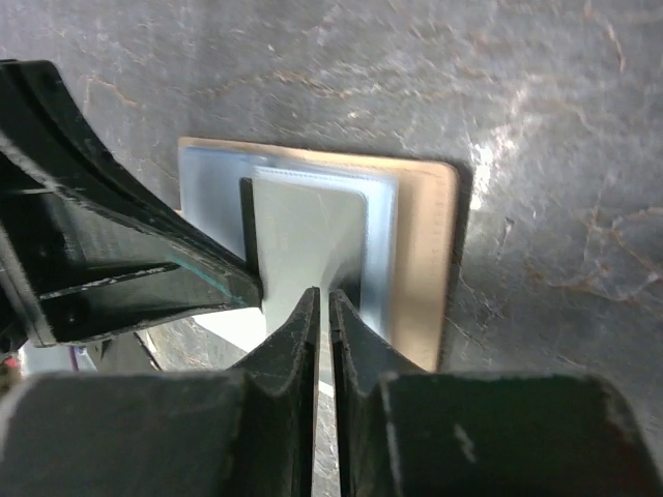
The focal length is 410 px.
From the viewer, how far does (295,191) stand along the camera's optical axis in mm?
149

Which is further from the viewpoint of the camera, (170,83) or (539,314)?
(170,83)

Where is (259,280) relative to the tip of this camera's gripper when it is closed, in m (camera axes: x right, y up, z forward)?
(-0.028, 0.005, 0.025)

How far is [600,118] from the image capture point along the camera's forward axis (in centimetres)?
9.4

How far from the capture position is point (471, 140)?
0.380ft

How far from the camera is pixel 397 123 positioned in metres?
0.131

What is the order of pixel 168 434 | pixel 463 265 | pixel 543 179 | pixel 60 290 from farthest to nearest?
pixel 60 290, pixel 463 265, pixel 543 179, pixel 168 434

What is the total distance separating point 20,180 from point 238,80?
0.093 meters

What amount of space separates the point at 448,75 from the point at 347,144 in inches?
1.68

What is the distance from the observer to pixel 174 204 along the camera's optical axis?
0.797 ft

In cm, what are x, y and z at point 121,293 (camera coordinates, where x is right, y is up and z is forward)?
(-8.4, -1.8, 16.3)

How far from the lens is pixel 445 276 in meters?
0.126

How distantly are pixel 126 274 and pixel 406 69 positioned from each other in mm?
125

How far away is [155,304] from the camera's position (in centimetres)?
16.7

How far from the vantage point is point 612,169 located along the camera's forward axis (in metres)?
0.095

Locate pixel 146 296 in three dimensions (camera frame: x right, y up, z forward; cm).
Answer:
(-7.4, -1.9, 16.4)

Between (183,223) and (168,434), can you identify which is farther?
(183,223)

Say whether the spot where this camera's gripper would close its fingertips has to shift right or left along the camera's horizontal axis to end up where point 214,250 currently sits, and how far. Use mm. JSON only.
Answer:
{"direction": "left", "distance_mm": 45}

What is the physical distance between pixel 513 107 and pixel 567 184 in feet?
0.081

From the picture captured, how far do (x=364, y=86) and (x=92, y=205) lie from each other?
0.101m

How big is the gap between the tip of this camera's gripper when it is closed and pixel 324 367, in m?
0.037

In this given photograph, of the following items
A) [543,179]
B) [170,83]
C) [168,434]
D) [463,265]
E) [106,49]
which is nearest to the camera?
[168,434]

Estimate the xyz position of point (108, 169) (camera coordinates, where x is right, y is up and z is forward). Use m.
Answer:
(-0.086, 0.031, 0.157)

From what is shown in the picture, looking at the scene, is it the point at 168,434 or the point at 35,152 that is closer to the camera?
the point at 168,434

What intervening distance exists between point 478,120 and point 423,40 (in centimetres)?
3.0

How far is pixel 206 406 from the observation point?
0.032m

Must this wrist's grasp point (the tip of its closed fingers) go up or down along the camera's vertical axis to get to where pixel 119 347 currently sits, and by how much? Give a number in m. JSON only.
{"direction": "down", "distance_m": 0.070}
